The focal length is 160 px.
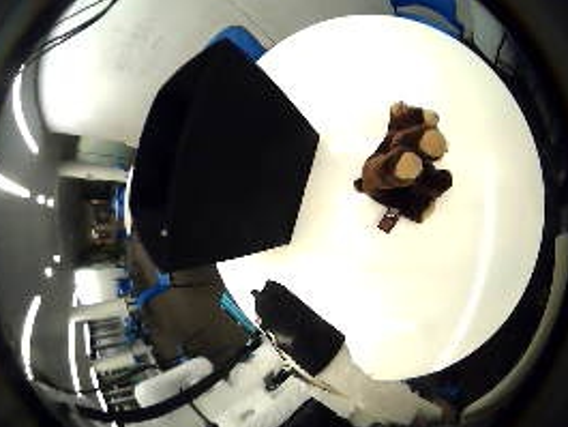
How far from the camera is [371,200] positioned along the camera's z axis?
11.44 inches

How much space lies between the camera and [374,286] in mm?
278

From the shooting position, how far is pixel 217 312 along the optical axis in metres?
1.74

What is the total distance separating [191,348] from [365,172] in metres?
3.62

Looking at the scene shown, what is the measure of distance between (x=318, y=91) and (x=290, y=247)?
1.317 ft

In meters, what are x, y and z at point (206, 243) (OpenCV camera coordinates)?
(-0.093, 0.036, 0.180)

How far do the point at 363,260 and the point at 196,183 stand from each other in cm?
31.2

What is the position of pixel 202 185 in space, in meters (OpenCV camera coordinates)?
(-0.084, -0.029, 0.153)

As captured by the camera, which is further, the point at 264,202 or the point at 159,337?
the point at 159,337

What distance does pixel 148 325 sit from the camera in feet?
11.54

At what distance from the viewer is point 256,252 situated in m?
0.28

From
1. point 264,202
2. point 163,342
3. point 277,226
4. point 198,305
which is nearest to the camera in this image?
point 264,202

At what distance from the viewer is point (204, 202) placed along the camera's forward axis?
161mm

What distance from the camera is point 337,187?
327mm

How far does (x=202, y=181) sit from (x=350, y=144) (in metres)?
0.30

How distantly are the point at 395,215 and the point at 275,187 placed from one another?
0.712 ft

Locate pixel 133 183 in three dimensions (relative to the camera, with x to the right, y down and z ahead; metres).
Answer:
(-0.334, -0.070, 0.269)

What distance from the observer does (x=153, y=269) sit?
2.78 meters

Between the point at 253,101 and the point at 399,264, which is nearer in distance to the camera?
the point at 253,101

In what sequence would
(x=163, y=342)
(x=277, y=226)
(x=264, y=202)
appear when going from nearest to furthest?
(x=264, y=202) < (x=277, y=226) < (x=163, y=342)

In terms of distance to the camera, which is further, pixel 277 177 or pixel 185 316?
pixel 185 316

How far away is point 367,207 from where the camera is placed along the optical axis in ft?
0.97

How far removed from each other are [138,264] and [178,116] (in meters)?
5.58
